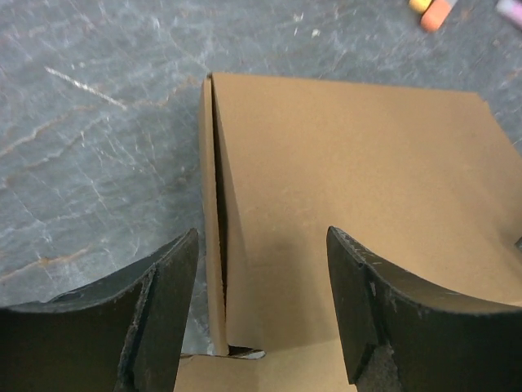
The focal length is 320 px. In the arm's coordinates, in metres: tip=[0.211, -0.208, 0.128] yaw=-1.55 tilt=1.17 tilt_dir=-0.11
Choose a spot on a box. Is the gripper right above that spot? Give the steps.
Box: at (412, 169)
Where the gripper would land: (252, 241)
Offset right in the picture: about 0.115 m
Offset up in the picture: about 0.054 m
Picture right, in the arm's axes = (cos(yaw), sin(yaw)) = (cos(-1.55), sin(-1.55)) = (0.021, -1.000)
Picture up, in the arm's axes = (-sin(yaw), cos(yaw)) = (1.000, 0.021)
Move = offset right * picture right + offset up * picture up = 0.115 * (0.021, -1.000) + 0.054 * (1.000, 0.021) = (0.056, -0.114) m
Goal = tip + move = (0.211, -0.208) + (0.056, -0.114) = (0.267, -0.322) m
Length of the move = sqrt(0.056^2 + (-0.114)^2) = 0.127 m
Lined up (within 0.02 m)? 0.127 >= 0.02, so no
